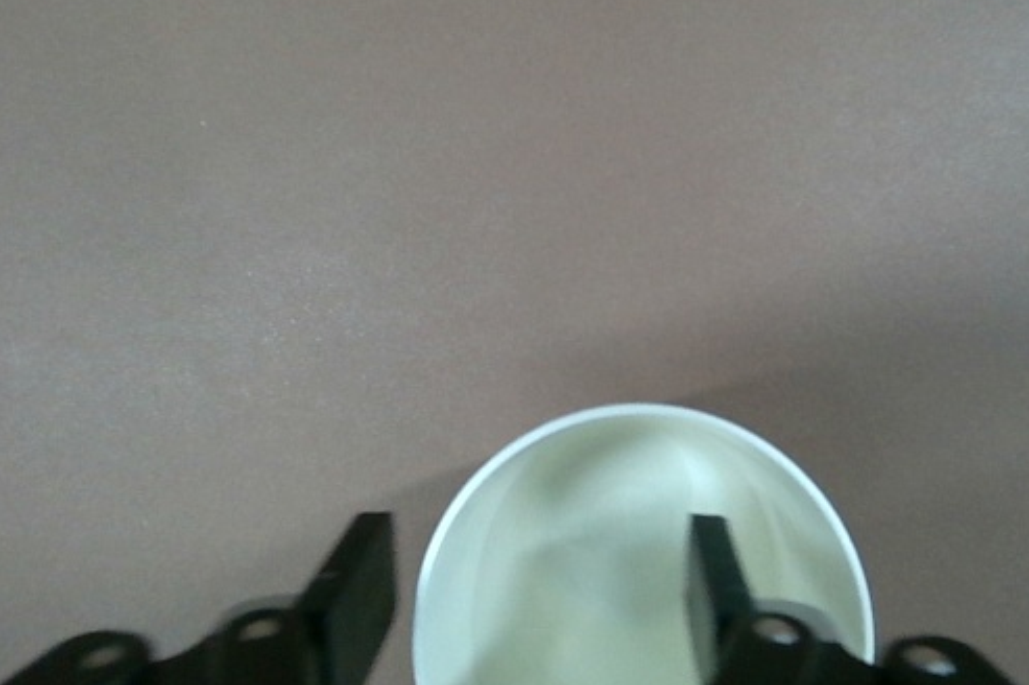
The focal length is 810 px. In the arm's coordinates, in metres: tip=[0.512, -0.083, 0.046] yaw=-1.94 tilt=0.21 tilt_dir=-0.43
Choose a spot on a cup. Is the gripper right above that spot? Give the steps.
Cup: at (552, 648)
Where the gripper would land: (545, 546)
Offset right in the picture ≈ 0.002 m
Offset up in the picture ≈ -0.021 m
Picture right, in the arm's axes = (cos(yaw), sin(yaw)) = (cos(-1.94), sin(-1.94)) = (-0.361, -0.933)
Picture up, in the arm's axes = (-sin(yaw), cos(yaw)) = (0.933, -0.361)
Move = offset right * picture right + offset up * picture up = 0.002 * (-0.361, -0.933) + (-0.021) * (0.933, -0.361) = (-0.020, 0.006) m
Target = tip + move = (0.512, -0.083) + (-0.020, 0.006) = (0.492, -0.077) m
Distance to move = sqrt((-0.020)^2 + 0.006^2) = 0.021 m
Lined up (within 0.02 m)? 0.021 >= 0.02, so no
